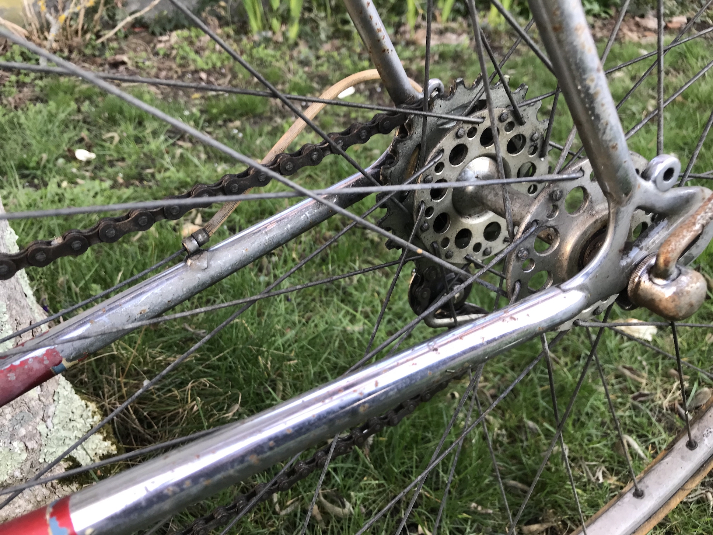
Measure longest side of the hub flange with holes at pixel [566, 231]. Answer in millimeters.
73 mm.

